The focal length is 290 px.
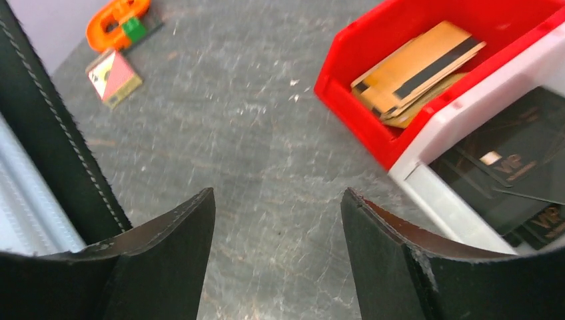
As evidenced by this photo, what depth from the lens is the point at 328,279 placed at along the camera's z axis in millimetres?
256

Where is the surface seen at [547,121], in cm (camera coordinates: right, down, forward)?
(22.0, -3.2, 23.6)

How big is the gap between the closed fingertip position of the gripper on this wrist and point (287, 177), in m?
0.161

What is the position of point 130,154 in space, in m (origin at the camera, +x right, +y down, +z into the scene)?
(-0.209, -0.009, 0.400)

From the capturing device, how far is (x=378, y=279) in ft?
0.300

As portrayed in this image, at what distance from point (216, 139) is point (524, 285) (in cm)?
34.5

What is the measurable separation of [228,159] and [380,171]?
172 mm

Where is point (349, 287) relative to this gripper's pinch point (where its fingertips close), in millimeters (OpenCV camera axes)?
(61, 93, 98)

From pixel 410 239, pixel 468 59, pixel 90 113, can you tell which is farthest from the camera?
pixel 90 113

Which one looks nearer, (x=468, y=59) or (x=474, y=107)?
(x=474, y=107)

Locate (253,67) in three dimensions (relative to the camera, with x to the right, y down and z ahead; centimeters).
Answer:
(-3.8, -12.8, 39.6)

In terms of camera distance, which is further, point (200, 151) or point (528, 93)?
point (200, 151)

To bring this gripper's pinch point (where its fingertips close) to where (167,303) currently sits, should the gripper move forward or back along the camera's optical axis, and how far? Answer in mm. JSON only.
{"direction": "back", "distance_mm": 65}

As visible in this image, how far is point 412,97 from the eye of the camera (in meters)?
0.279

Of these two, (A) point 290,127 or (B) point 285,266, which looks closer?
(B) point 285,266

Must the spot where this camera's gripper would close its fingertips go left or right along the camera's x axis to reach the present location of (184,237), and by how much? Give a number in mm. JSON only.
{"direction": "left", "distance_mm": 32}

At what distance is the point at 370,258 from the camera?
0.329 feet

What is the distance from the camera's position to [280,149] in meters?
0.328

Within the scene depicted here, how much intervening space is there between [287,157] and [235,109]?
0.106 metres

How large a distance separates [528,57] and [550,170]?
0.088 metres

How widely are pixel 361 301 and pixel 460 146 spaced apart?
0.201 metres

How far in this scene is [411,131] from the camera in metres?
0.224

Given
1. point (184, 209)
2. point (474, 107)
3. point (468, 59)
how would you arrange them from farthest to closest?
1. point (468, 59)
2. point (474, 107)
3. point (184, 209)

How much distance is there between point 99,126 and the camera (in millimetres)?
448

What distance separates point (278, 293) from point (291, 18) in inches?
14.20

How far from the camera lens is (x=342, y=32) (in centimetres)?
26.7

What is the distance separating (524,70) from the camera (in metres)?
0.205
